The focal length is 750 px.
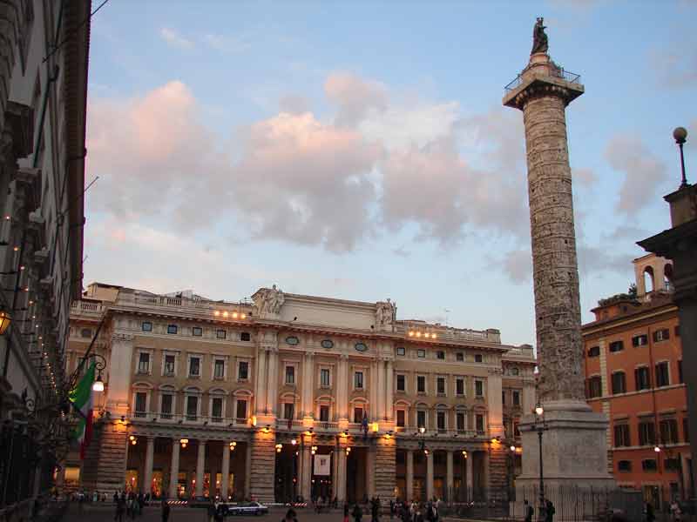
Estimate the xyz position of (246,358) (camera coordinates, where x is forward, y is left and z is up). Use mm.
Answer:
(57500, 7798, -7530)

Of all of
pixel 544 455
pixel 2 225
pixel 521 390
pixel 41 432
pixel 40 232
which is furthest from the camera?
pixel 521 390

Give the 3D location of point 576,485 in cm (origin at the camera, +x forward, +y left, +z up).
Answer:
(2755, -839, -826)

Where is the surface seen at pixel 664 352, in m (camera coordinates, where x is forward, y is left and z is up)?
(40.97, -17.29, -5.03)

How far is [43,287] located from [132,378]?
124 ft

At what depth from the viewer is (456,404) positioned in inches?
2482

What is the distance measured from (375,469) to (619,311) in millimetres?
22460

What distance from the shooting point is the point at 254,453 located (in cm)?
5466

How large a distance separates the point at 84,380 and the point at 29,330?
602 cm

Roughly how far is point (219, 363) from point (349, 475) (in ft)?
49.2

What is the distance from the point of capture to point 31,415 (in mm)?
16312

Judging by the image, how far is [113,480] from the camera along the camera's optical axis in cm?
5047

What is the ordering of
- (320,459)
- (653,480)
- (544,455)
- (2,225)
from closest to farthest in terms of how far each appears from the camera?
(2,225) → (544,455) → (653,480) → (320,459)

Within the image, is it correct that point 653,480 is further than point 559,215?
Yes

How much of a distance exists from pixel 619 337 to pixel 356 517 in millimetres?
23337

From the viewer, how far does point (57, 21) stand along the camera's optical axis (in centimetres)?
1442

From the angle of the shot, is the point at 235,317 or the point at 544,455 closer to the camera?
the point at 544,455

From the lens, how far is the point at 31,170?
38.9 ft

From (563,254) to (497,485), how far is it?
3673 cm

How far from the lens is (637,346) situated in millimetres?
43438

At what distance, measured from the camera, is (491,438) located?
6281 cm

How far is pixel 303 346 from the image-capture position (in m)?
58.9

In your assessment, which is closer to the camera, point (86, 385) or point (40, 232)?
point (40, 232)
